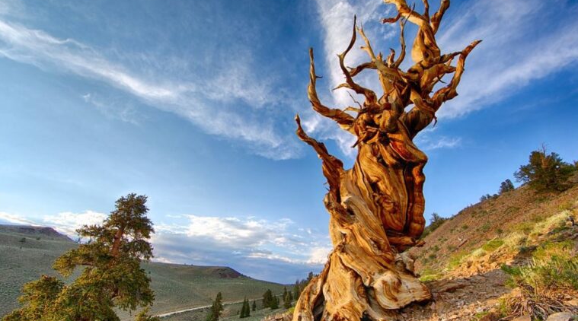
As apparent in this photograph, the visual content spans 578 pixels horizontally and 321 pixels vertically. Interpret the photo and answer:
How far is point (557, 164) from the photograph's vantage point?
67.3 feet

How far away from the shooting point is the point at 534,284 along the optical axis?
344 cm

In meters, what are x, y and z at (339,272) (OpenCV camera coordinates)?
(0.95, 2.10, 5.59)

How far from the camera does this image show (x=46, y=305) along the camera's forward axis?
9662mm

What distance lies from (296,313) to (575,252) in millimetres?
5002

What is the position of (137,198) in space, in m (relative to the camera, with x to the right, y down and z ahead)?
(-6.39, 1.62, 12.68)

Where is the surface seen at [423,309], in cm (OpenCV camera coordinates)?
(215, 238, 476)

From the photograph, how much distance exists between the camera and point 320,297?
5835 millimetres

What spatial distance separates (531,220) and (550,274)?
47.2 feet

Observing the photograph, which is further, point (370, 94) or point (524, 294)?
point (370, 94)

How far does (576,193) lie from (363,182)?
1849cm

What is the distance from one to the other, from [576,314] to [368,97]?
19.7 feet

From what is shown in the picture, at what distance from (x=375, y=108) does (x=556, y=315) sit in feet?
16.3

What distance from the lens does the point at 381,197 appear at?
6378 mm

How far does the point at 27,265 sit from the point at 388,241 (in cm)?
7150

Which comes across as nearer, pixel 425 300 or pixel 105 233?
pixel 425 300

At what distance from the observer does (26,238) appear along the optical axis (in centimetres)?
7884

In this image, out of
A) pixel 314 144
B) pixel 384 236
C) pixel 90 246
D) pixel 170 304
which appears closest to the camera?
pixel 384 236

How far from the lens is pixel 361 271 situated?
5.31m

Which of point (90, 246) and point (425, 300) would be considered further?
point (90, 246)

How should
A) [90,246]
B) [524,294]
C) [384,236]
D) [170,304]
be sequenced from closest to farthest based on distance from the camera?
1. [524,294]
2. [384,236]
3. [90,246]
4. [170,304]

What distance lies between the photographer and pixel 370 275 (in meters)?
5.18

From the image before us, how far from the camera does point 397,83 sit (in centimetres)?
724
